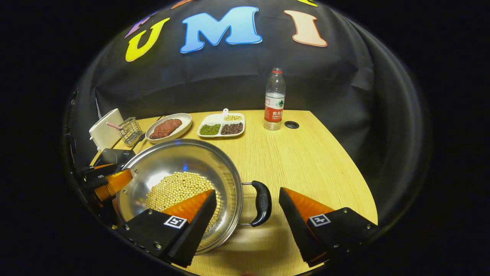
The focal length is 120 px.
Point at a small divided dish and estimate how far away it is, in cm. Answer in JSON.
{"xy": [215, 119], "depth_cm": 46.3}
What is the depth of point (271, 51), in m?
0.359
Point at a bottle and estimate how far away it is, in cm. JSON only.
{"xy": [276, 85], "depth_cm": 31.7}
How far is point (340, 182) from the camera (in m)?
0.220
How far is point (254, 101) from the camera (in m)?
0.520
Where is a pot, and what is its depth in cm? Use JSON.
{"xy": [191, 155], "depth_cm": 25.7}
